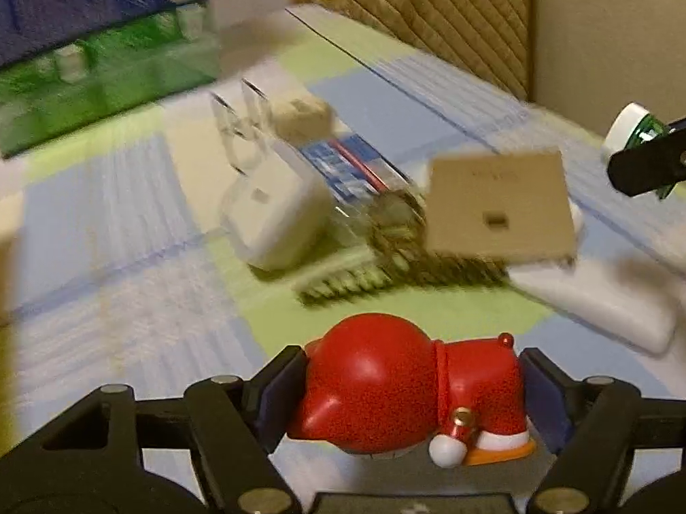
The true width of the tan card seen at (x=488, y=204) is 8 cm.
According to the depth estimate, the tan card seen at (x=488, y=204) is 29 cm from the camera.
